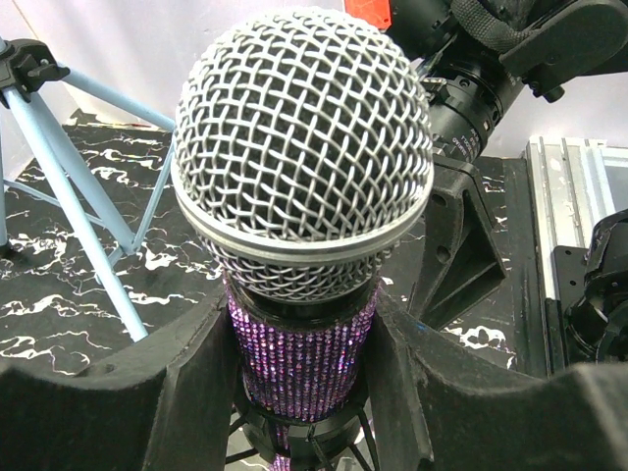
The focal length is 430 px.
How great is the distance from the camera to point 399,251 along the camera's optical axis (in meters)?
0.50

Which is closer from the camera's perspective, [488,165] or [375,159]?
[375,159]

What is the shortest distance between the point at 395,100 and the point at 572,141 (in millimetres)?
627

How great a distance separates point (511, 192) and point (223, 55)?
554 mm

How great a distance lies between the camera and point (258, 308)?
0.329ft

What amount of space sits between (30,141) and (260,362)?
296 millimetres

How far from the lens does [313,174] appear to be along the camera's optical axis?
0.228 feet

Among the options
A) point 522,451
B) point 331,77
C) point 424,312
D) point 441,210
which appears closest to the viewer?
point 522,451

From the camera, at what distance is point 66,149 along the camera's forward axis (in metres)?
0.36

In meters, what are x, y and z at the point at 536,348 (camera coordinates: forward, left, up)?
(0.423, -0.222, -0.113)

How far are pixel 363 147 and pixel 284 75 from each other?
0.02m

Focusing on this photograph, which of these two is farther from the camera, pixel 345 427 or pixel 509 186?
pixel 509 186

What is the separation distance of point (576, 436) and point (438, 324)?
0.22 m

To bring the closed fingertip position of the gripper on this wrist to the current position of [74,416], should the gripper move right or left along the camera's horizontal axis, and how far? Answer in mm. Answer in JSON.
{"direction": "left", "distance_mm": 22}

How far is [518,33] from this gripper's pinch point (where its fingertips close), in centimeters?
18.2

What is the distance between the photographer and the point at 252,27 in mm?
74

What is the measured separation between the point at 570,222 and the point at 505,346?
0.19 meters

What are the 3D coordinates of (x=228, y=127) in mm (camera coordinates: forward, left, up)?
(71, 14, 18)

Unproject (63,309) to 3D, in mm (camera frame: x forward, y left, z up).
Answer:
(486, 293, -86)

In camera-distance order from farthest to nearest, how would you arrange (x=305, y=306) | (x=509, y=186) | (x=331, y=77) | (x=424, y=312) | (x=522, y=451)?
(x=509, y=186) > (x=424, y=312) > (x=305, y=306) > (x=331, y=77) > (x=522, y=451)

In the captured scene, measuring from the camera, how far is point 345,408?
0.14 meters

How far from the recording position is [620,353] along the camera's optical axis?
1.246 feet

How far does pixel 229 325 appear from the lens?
11.4 centimetres

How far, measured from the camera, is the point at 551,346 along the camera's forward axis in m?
0.42

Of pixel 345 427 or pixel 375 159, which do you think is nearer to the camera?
pixel 375 159

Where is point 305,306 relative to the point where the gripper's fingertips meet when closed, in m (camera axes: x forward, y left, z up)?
(-0.053, -0.003, 0.003)

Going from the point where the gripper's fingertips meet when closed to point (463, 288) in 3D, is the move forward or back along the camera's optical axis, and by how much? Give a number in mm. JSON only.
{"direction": "forward", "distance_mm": 97}
